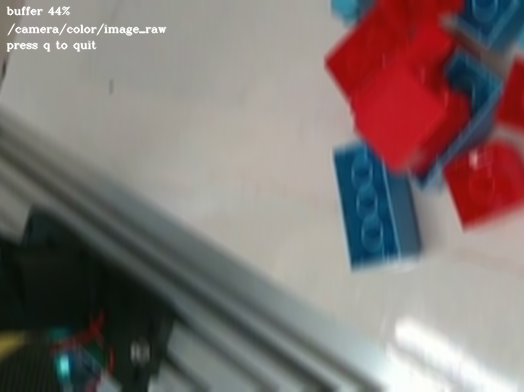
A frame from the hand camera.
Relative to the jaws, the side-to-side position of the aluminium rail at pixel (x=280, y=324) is 2.0 inches left.
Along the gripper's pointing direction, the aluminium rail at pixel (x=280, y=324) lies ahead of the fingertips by 8.9 inches.
